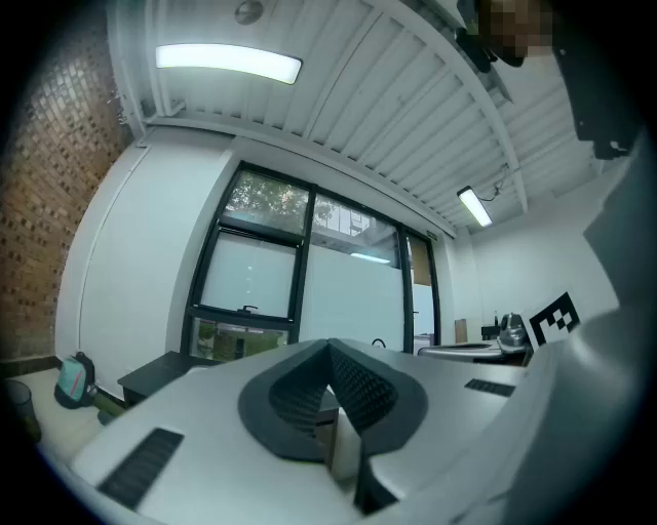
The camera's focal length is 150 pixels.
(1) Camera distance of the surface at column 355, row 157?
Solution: The camera is 205.7 centimeters from the surface at column 355, row 157.
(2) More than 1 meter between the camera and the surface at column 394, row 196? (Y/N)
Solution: Y.
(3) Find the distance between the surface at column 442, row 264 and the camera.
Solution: Looks like 304.8 centimeters.
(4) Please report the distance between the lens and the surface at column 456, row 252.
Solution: The depth is 323.6 centimeters.
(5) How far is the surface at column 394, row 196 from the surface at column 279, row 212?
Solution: 191.6 centimeters or so.
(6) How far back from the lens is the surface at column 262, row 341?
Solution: It's roughly 145.6 centimeters from the lens.
